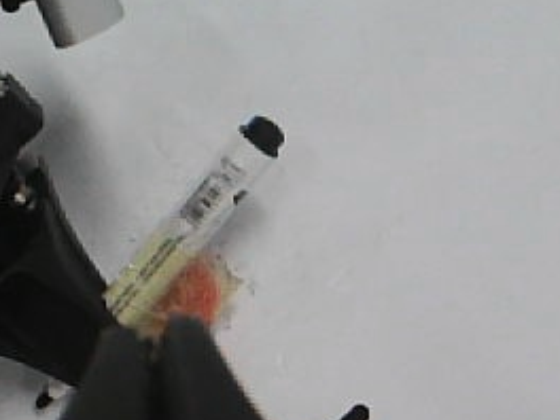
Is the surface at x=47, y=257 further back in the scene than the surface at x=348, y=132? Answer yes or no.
No.

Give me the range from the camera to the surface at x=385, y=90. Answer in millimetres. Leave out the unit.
383

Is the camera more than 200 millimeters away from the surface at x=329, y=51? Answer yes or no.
Yes.

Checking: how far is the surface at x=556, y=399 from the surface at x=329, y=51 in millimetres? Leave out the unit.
150

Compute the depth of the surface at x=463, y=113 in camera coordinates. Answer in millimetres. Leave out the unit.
368

